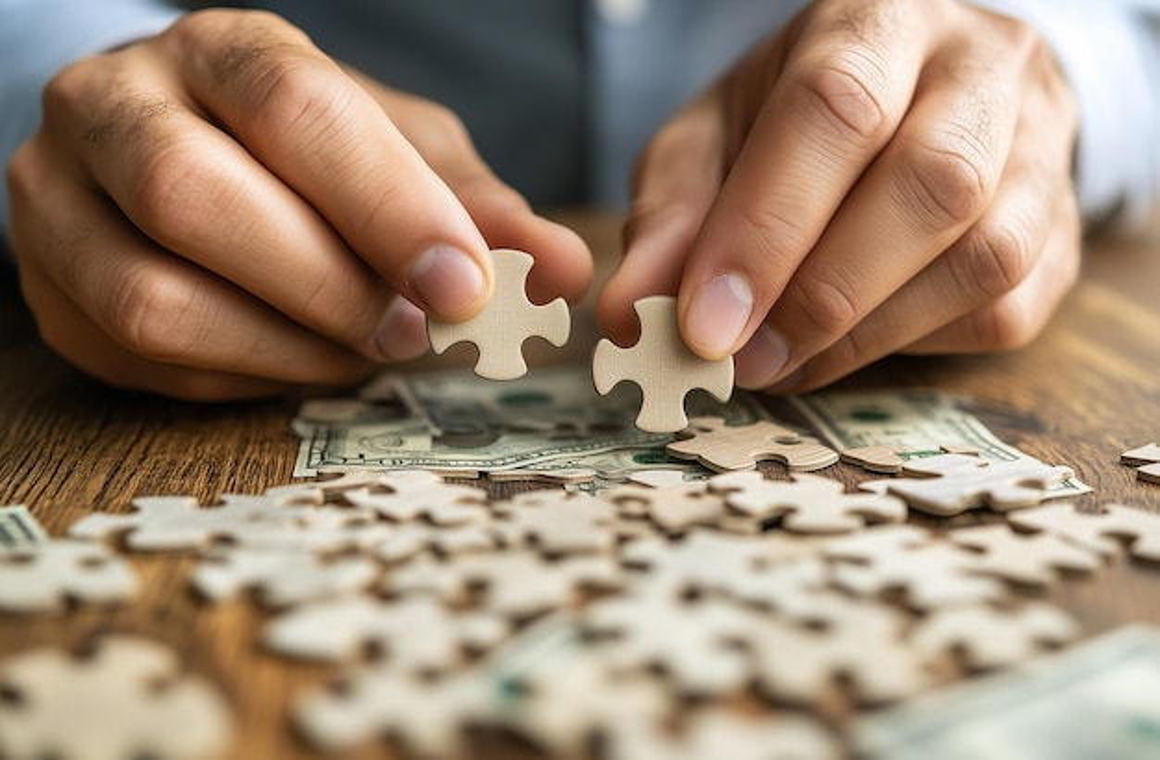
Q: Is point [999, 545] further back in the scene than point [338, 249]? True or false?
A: False
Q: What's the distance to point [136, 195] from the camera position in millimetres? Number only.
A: 303
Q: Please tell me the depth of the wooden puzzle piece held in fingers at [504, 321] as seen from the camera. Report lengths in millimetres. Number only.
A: 301
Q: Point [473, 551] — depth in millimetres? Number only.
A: 260
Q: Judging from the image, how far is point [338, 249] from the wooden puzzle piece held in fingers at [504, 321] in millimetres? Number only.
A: 34
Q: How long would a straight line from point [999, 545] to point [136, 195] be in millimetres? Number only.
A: 153
